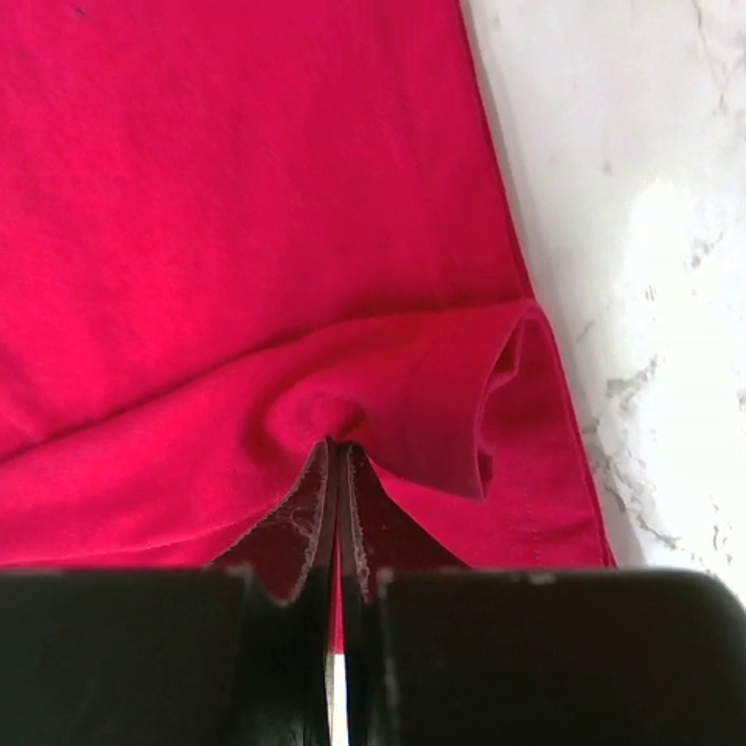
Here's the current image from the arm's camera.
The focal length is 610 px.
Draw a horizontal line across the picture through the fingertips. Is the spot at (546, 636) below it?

yes

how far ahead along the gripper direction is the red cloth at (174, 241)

6.0 centimeters

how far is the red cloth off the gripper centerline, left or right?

4.7 centimeters left

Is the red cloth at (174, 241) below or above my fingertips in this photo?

above

